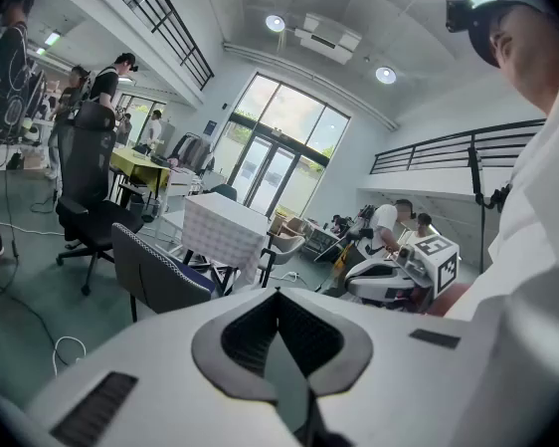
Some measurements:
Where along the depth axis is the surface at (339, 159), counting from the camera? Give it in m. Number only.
4.213
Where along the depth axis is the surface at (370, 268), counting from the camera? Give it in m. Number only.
0.263
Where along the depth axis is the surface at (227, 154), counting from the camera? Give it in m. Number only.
4.379
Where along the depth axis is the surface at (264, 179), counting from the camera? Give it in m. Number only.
4.587
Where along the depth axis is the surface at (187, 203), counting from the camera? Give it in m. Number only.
1.037
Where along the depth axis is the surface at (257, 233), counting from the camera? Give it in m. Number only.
1.122
